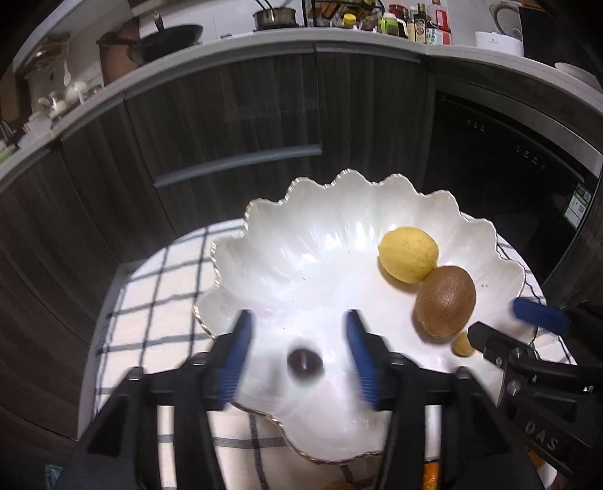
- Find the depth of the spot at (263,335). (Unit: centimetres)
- Somewhere near 18.8 centimetres.
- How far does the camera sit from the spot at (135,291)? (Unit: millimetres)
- The depth is 252 millimetres.
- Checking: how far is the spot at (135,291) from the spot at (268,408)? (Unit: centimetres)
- 24.6 centimetres or so.
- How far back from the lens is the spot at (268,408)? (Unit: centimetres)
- Its depth is about 11.7 centimetres.
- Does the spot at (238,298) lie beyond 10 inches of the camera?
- Nope.
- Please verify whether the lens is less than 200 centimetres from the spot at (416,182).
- Yep.
